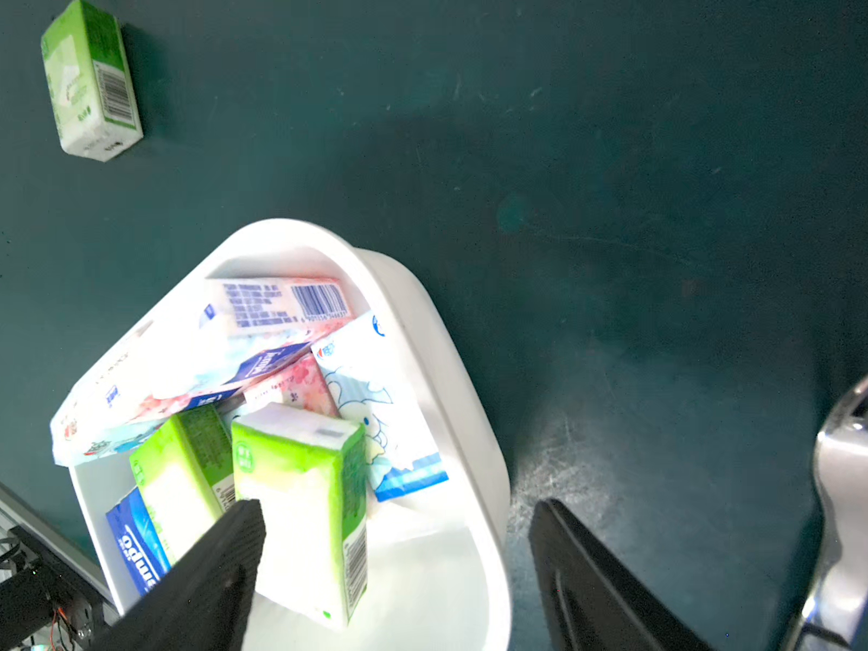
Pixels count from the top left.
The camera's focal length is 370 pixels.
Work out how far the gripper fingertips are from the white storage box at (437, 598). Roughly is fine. Looks like 9 cm.
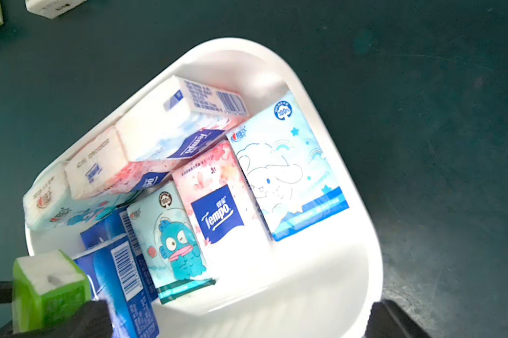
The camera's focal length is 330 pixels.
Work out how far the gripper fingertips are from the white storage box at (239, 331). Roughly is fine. Looks like 15 cm.
